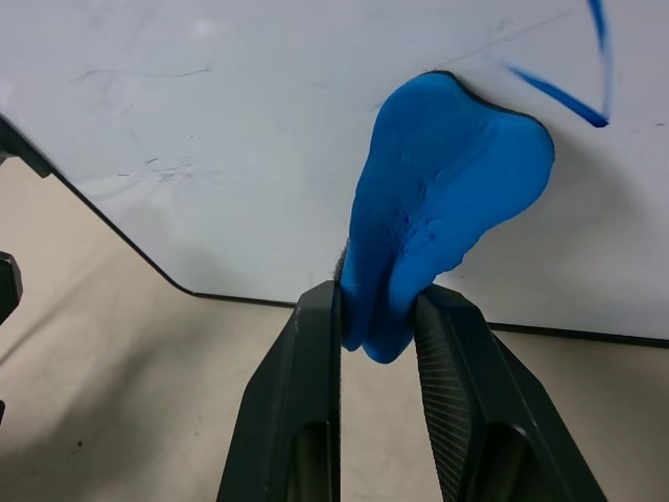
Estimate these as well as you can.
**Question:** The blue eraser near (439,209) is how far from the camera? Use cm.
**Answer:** Approx. 8.3 centimetres.

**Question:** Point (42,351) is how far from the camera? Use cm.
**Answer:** Approx. 24.9 centimetres.

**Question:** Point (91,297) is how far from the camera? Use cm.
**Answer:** Approx. 25.9 centimetres.

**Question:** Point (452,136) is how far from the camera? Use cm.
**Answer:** Approx. 7.8 centimetres.

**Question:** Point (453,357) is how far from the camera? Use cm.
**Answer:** Approx. 7.0 centimetres.

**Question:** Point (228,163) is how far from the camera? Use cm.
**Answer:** Approx. 12.6 centimetres.

